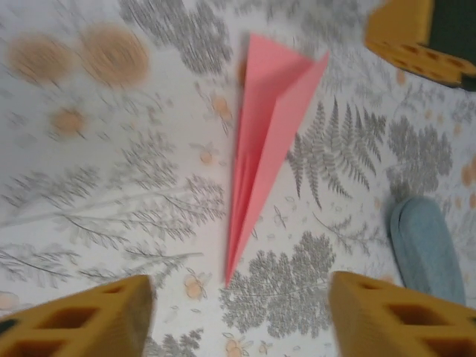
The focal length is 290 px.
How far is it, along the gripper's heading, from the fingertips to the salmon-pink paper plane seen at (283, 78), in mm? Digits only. 199
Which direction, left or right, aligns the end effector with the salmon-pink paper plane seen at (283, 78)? right
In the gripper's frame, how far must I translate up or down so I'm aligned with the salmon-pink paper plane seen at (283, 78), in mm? 41 up
